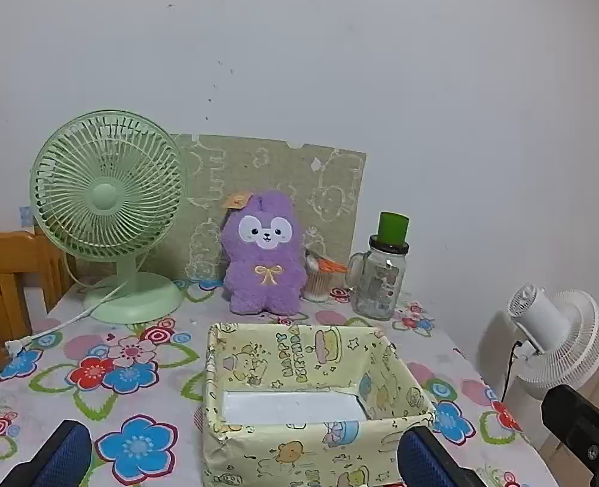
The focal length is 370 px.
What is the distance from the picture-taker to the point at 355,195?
719 millimetres

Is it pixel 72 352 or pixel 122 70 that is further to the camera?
pixel 122 70

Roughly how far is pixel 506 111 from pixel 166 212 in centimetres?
75.2

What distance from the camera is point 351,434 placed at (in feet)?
0.815

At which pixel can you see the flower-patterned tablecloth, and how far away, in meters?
(120,379), 0.389 meters

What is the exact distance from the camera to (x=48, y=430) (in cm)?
28.0

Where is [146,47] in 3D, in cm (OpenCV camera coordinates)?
(-25.4, -37.0, 55.9)

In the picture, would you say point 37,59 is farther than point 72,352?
Yes

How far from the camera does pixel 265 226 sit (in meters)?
0.619

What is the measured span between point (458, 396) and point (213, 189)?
1.757 ft

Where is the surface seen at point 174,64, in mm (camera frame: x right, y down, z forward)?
(-206, -333, 581)

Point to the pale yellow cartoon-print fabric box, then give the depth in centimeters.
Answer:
[299, 456], 24.2 centimeters

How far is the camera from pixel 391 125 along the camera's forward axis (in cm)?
68.8

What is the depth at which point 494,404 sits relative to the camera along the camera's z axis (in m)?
0.446

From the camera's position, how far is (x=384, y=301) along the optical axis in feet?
2.077

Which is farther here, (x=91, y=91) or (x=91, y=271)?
(x=91, y=271)

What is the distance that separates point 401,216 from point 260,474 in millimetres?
480

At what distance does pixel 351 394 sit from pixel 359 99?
0.522m

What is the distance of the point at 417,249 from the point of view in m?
0.777
